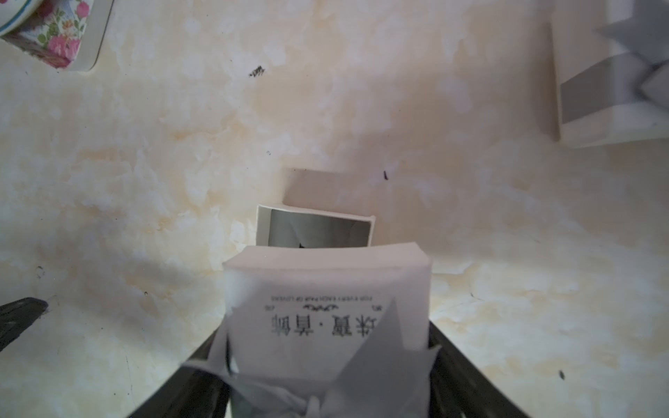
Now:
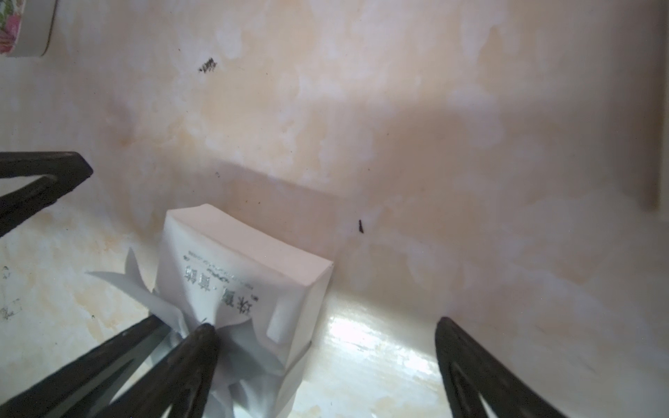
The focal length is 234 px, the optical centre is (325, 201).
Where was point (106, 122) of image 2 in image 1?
[160, 121]
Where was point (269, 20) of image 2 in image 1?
[307, 37]
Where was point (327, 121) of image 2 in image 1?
[355, 105]
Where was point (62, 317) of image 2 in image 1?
[109, 301]
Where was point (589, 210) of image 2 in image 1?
[526, 144]
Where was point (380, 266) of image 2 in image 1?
[401, 201]
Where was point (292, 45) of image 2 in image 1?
[326, 54]
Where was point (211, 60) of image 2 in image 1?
[260, 67]
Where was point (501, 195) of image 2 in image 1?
[475, 142]
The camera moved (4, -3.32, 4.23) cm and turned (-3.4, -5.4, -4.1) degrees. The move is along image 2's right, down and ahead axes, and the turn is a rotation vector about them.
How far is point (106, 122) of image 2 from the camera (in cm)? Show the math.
In image 1: (160, 121)
Lens distortion: small
With the camera's turn undone = (160, 121) rotated by (3.4, 5.4, 4.1) degrees = (194, 100)
Parallax in x = 194 - 106 = 88 px
Pixels from centre = 194 - 325 = -131 px
Depth = (focal length · move right - pixels from centre · move ahead) / parallax = (234 · 4 - (-131) · 4.23) / 88 = (936 - (-554.13)) / 88 = 1490.13 / 88 = 16.9 cm
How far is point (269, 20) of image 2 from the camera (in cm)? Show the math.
In image 1: (307, 37)
Lens distortion: small, but non-square pixels can throw off triangulation
Estimated depth ≈ 12.2 cm
